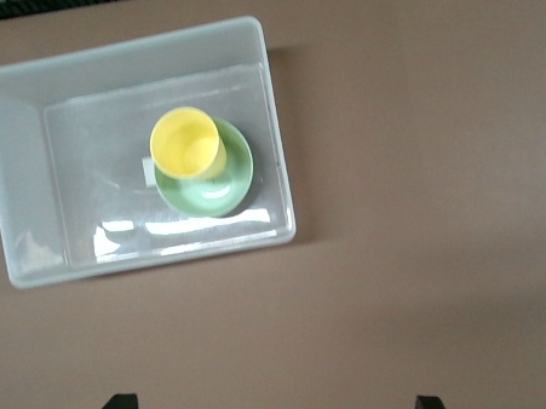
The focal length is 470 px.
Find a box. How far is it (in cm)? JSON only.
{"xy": [17, 170], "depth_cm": 54.8}
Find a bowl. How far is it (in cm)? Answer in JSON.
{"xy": [220, 190], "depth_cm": 59.3}
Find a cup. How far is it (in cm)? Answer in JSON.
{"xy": [183, 143], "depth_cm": 52.1}
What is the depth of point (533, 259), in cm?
57.8
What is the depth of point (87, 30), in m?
0.601
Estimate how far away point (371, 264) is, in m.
0.588
